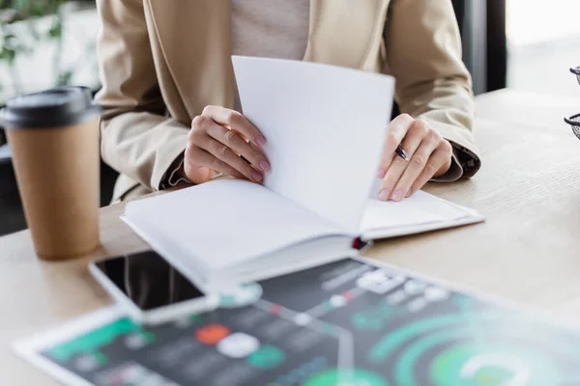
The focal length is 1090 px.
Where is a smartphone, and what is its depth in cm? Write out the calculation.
Pixel: (150, 288)
Edge pixels: (89, 265), (213, 309)
Size in the image = √((213 - 89)² + (309 - 265)²) = 132 px
Real size ≈ 10.1 cm
Depth = focal length × real size / size in the image = 1090 × 10.1 / 132 = 83.4 cm
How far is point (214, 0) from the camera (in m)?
1.244
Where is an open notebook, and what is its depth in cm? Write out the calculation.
Pixel: (295, 184)
Edge pixels: (161, 254), (388, 121)
Size in the image = √((388 - 161)² + (254 - 121)²) = 263 px
Real size ≈ 22.2 cm
Depth = focal length × real size / size in the image = 1090 × 22.2 / 263 = 92.0 cm
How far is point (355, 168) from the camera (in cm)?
87.7
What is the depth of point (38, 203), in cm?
89.0
